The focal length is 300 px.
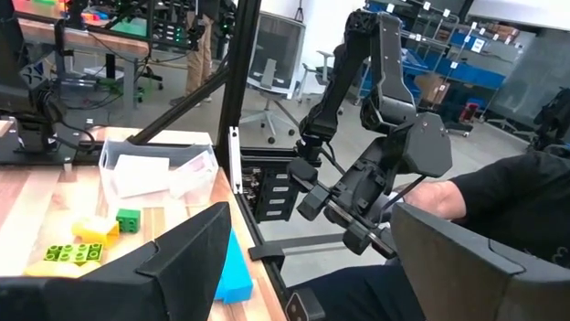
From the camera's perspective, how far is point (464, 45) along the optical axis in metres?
4.847

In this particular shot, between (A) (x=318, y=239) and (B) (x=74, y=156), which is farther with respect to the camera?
(A) (x=318, y=239)

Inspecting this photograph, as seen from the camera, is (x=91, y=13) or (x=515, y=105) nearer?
(x=91, y=13)

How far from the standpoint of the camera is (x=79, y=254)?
39.4 cm

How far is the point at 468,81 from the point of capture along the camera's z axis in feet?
16.171

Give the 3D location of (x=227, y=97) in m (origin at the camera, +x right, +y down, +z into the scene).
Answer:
(-0.123, -0.136, 0.644)

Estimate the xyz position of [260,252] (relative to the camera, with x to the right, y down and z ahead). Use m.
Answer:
(-0.041, 0.155, 0.496)

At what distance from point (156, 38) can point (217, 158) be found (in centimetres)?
136.8

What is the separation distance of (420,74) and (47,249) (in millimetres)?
5473

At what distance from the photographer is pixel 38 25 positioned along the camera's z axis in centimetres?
146.0

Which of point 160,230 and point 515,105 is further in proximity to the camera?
point 515,105

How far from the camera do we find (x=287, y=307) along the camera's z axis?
40.5 centimetres

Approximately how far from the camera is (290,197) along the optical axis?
0.841 meters

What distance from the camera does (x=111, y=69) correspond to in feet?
9.516

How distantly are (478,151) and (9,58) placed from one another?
4.779m

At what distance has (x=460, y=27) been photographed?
474.2 cm

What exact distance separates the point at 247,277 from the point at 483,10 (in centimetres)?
639.3
